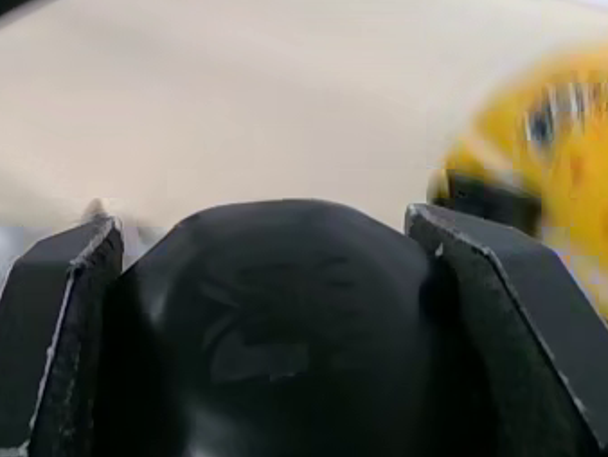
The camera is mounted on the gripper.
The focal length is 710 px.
point (607, 261) z distance from camera: 221 mm.
point (526, 384) depth from viewpoint: 70 mm.
the rounded handle at pixel (277, 378) distance to camera: 72 mm.
point (236, 441) depth: 69 mm.
viewer distance to point (407, 400): 74 mm.
greater camera distance (point (173, 324), point (22, 179)): Point (22, 179).
camera depth of point (286, 445): 69 mm.
